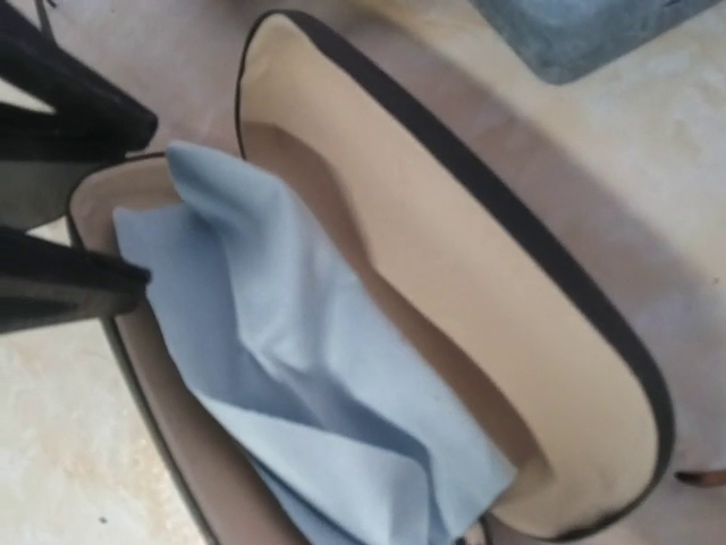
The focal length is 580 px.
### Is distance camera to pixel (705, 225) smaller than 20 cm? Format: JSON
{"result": true}

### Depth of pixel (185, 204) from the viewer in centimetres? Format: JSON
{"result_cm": 17.4}

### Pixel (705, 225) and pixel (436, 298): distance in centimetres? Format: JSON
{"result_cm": 7.9}

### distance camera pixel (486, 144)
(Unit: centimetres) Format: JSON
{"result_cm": 17.3}

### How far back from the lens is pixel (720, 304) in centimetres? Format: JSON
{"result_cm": 13.9}

